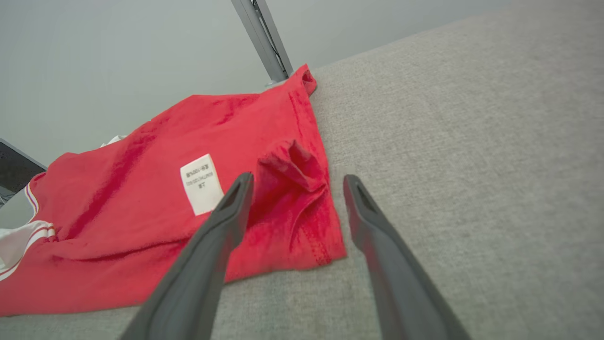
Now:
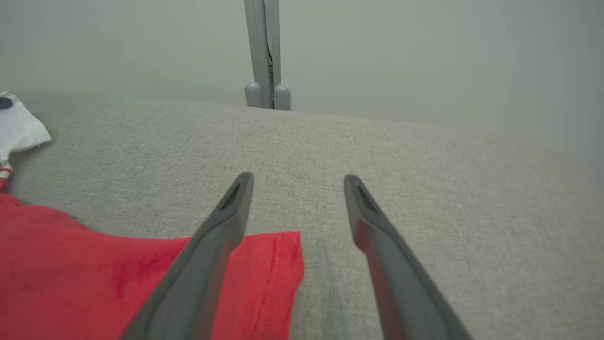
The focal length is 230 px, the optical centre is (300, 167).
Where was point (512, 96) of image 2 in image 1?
out of view
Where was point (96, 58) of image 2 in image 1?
[146, 115]
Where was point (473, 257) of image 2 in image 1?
[500, 85]
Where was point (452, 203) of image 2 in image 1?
[467, 61]
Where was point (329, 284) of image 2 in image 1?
[369, 145]
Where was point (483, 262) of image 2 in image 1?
[511, 85]
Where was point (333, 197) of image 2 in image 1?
[356, 98]
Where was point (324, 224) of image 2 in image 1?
[353, 115]
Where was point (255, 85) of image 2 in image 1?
[272, 83]
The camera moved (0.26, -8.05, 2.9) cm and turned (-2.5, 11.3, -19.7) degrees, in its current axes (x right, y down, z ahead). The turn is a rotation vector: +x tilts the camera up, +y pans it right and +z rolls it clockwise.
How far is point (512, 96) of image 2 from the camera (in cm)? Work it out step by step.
Same point in image 1: out of view, so can't triangulate
Estimated depth ≈ 45.6 cm
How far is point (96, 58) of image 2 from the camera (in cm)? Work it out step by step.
Same point in image 1: (146, 115)
Lens distortion: too large to triangulate
Estimated depth ≈ 53.8 cm
